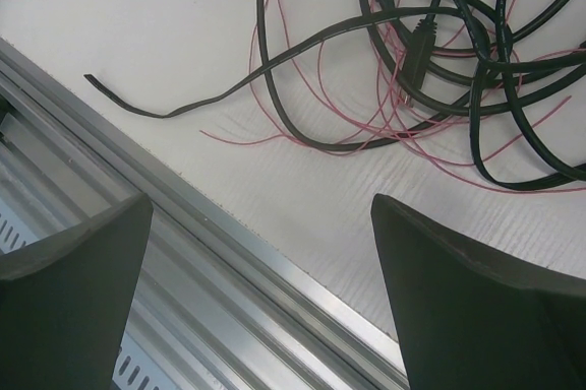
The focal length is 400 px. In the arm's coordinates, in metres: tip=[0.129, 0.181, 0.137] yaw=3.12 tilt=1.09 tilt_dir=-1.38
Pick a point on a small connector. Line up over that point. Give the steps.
Small connector: at (424, 37)
Going straight down, the gripper lands at: (332, 217)
Gap right in the picture ≈ 0.066 m
Gap up in the picture ≈ 0.106 m
Picture right, in the arm's axes = (cos(yaw), sin(yaw)) = (cos(3.12), sin(3.12)) = (-1.000, 0.022)
Picture up, in the arm's axes = (-sin(yaw), cos(yaw)) = (-0.022, -1.000)
Move = gap right × picture right + gap up × picture up = 0.066 × (-1.000, 0.022) + 0.106 × (-0.022, -1.000) = (-0.068, -0.105) m
New position = tip + move = (0.129, 0.181) + (-0.068, -0.105) = (0.061, 0.076) m
Length of the move = √((-0.068)² + (-0.105)²) = 0.125 m
Already lined up (within 0.02 m)? 0.125 ≥ 0.02, so no
